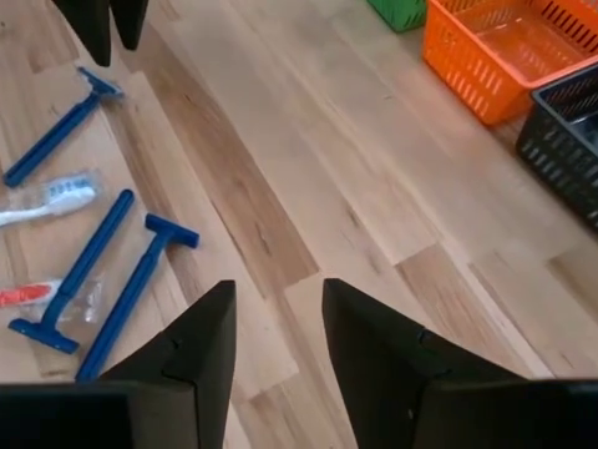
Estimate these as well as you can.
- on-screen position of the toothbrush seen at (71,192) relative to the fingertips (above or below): Above
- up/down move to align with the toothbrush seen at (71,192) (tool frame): Down 2.4 cm
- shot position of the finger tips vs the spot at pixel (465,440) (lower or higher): Higher
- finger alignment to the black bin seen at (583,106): Right 24.7 cm; up 3.2 cm
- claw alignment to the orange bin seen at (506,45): Right 22.0 cm; up 8.0 cm
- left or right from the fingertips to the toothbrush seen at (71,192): Left
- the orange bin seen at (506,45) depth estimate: 35.7 cm
